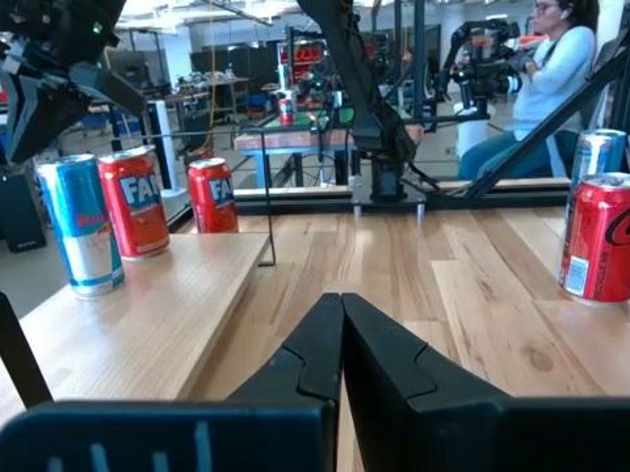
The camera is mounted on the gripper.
Between the spot at (19, 211) and the spot at (607, 391), the more distant from the lens is the spot at (19, 211).
Of the spot at (66, 256) and the spot at (180, 71), the more distant from the viewpoint is the spot at (180, 71).
The spot at (159, 215) has a depth from the camera of 50.3 cm.
The distance from the spot at (159, 215) to the spot at (19, 211) is 316.1 cm.
Measured in 3D, the distance from the spot at (341, 108) to the spot at (117, 325) is 166.3 cm.
From the viewpoint of this photo, the spot at (341, 108) is 187.5 cm away.
The spot at (117, 325) sits 36.8 cm from the camera.
From the spot at (180, 71) to the spot at (66, 256) it is 397.1 cm.
